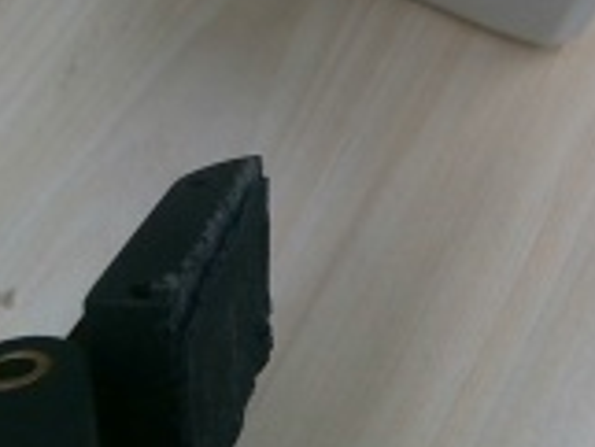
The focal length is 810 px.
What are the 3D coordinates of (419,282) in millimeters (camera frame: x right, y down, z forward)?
(34, 16, 219)

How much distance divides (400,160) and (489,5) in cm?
5.0

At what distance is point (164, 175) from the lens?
23.3 cm

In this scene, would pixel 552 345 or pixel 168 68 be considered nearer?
pixel 552 345

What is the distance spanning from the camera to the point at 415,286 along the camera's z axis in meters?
0.219

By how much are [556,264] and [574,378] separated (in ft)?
0.102

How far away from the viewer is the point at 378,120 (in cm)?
23.0

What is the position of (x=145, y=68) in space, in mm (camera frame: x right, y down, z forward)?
(-43, -46, 240)

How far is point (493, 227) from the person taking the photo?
0.722 feet

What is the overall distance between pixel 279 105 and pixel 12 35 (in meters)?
0.082

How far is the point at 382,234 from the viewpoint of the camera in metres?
0.223

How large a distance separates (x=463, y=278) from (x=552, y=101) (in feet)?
0.193

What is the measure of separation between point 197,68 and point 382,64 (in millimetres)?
54

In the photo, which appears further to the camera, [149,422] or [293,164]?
[293,164]

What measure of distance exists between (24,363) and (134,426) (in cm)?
1.1

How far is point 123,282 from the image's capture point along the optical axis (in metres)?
0.075

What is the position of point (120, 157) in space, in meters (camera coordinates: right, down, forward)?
(-0.049, -0.019, 0.236)

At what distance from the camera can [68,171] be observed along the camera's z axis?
0.236m

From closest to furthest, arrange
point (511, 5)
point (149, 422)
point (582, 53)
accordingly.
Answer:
1. point (149, 422)
2. point (511, 5)
3. point (582, 53)

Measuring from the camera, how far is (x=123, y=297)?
0.238ft

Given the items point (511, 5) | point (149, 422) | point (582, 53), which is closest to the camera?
point (149, 422)

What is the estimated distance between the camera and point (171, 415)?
7.4cm
